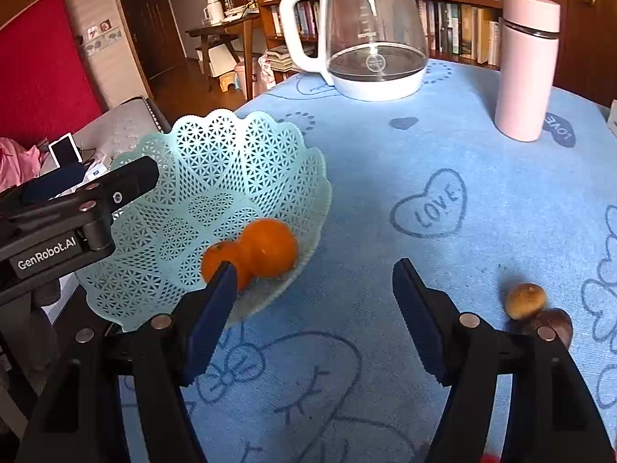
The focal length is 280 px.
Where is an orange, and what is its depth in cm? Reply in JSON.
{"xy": [267, 243], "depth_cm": 16.2}
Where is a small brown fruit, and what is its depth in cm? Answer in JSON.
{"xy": [527, 299], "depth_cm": 12.8}
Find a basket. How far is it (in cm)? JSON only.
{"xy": [229, 172], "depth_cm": 27.4}
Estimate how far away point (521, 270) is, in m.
0.161
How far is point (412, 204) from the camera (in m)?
0.225
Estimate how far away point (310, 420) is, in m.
0.120
